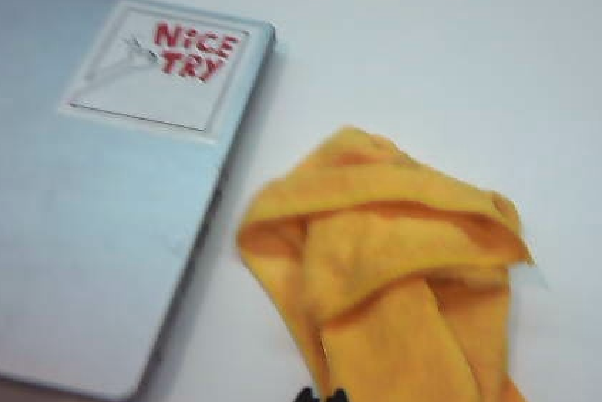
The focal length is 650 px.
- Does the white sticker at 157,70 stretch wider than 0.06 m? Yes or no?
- Yes
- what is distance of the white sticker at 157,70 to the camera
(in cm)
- About 37.6 cm
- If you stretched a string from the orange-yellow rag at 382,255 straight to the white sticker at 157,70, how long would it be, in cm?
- About 17.9 cm
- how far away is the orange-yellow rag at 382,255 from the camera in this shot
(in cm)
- About 30.1 cm
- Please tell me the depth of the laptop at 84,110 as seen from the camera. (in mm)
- About 357 mm
